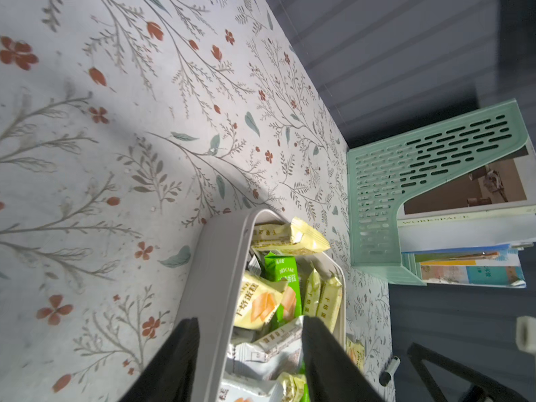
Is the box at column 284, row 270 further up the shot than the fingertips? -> Yes.
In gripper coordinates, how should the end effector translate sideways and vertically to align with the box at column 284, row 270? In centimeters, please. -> Right 4.1 cm / down 8.4 cm.
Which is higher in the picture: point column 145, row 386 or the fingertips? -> The fingertips.
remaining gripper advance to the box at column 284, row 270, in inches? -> Approx. 4.8 in.
